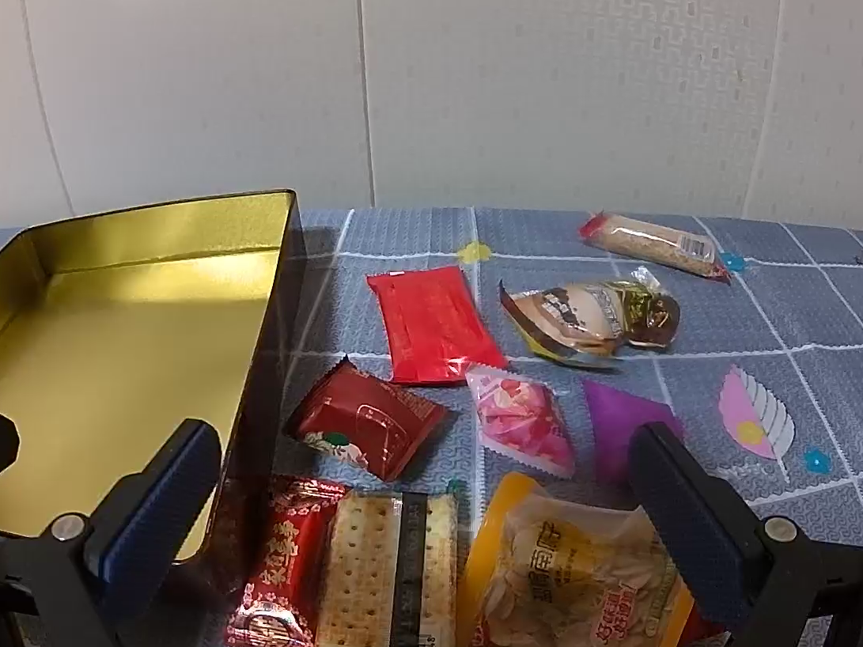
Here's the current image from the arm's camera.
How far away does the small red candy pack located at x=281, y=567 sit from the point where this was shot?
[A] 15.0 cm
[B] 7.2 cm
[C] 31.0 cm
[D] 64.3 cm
A
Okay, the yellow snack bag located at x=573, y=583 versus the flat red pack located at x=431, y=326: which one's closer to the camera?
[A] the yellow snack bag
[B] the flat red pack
A
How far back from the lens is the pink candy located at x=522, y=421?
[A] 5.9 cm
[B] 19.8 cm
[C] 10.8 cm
B
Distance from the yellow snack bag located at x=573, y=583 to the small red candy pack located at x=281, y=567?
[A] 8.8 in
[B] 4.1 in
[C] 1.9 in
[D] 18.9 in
B
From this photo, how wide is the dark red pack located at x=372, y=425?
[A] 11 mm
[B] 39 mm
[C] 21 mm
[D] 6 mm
B
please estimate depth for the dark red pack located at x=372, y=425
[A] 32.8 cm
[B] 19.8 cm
B
